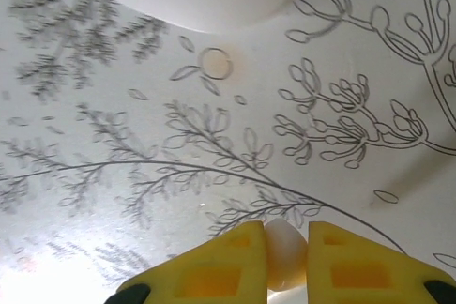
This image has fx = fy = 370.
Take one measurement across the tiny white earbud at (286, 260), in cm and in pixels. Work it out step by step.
Real size ≈ 1.9 cm
Edge pixels: (284, 219), (289, 289)
Apparent size = √((289 - 284)² + (289 - 219)²) = 70 px
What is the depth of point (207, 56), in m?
0.099
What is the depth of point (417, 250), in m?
0.104
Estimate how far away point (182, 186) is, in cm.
11.7
